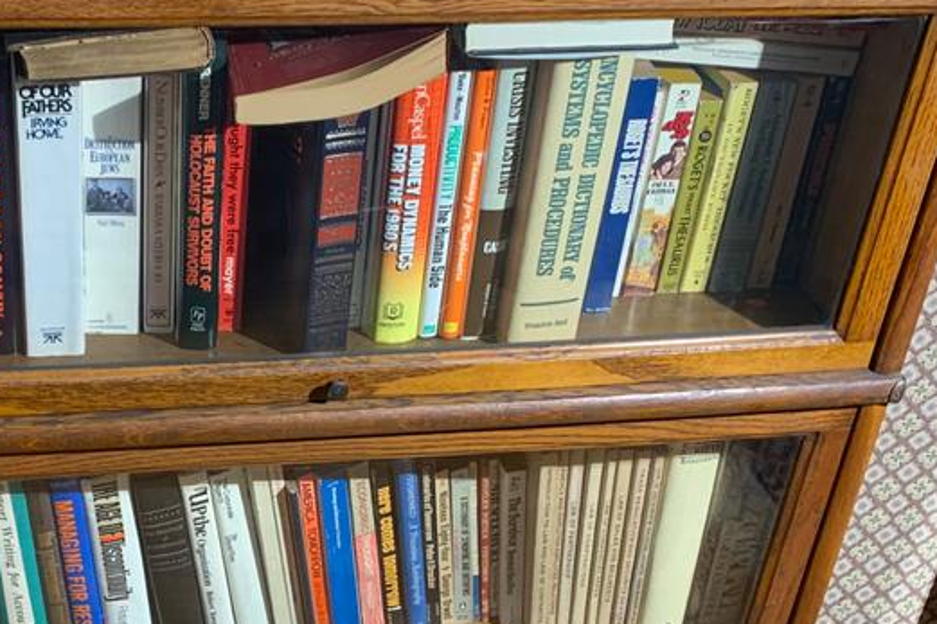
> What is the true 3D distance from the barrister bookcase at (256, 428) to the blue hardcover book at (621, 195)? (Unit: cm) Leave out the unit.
32.7
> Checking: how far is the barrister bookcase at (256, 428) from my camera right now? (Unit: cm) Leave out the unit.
178.5
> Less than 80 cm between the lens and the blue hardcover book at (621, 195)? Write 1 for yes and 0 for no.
0
